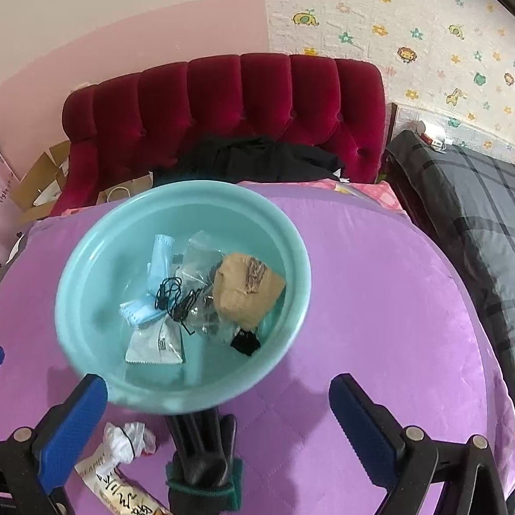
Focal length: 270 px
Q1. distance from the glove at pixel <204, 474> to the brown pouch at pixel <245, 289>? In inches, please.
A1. 7.2 inches.

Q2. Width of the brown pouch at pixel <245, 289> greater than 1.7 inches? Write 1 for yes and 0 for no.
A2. 1

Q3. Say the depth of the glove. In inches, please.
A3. 8.4 inches.

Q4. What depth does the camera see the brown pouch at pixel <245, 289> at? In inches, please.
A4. 10.3 inches.

